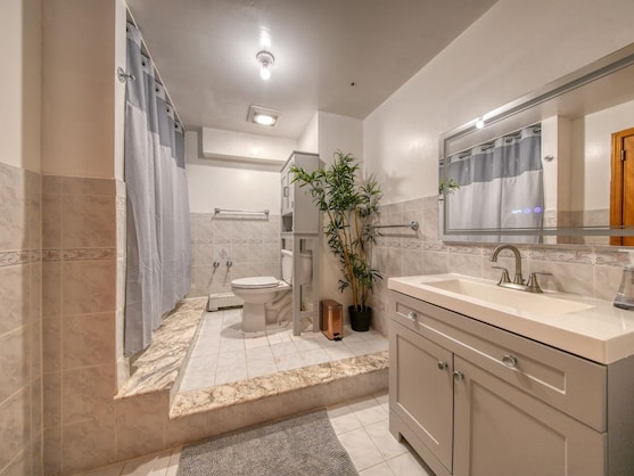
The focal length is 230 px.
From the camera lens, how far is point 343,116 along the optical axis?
8.02ft

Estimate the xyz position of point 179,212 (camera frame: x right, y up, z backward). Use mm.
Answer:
(-1395, 257, -2302)

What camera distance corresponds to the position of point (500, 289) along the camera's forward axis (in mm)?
1173

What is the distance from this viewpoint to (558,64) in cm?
108

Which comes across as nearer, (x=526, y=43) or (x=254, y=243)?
(x=526, y=43)

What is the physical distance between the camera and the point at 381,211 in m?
2.22

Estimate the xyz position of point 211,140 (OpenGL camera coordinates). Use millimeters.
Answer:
(-1269, 1155, -2727)

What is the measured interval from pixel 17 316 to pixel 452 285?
2.00 meters

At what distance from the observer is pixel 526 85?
119cm

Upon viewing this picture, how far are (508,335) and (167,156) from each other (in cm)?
245

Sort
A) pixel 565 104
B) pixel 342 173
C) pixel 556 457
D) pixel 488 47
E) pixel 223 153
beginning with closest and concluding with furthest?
pixel 556 457 → pixel 565 104 → pixel 488 47 → pixel 342 173 → pixel 223 153

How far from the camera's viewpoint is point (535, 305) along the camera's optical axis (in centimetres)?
104

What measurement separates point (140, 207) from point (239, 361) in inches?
49.1

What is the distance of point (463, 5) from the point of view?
1313mm

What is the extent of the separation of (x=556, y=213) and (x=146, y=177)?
209cm

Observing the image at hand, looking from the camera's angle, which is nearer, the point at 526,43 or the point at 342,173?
the point at 526,43

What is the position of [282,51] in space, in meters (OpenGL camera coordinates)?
(-0.25, 1.29, -1.61)

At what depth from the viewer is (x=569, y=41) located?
104 centimetres

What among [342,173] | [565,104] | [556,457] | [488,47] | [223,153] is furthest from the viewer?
[223,153]

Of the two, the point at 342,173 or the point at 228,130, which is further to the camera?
the point at 228,130

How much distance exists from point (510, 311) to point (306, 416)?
4.06ft

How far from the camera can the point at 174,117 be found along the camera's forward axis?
2.40 meters

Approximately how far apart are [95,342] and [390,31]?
237 cm
